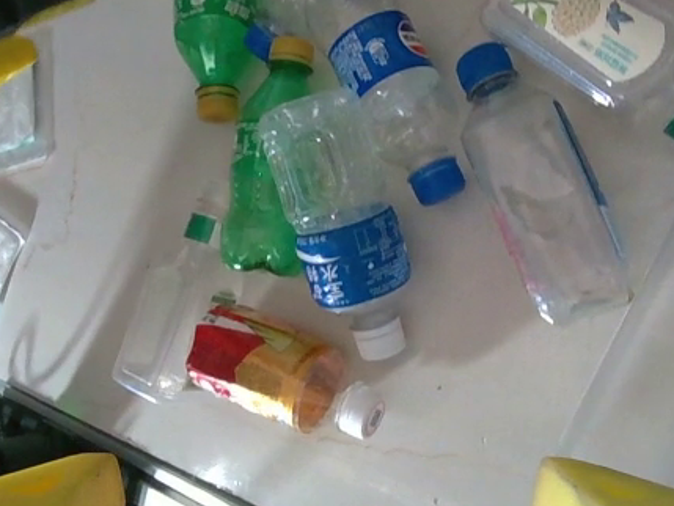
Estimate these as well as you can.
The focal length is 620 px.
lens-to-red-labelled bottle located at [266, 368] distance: 38.1 cm
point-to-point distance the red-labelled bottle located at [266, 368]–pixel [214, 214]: 12.1 cm
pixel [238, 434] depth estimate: 45.6 cm
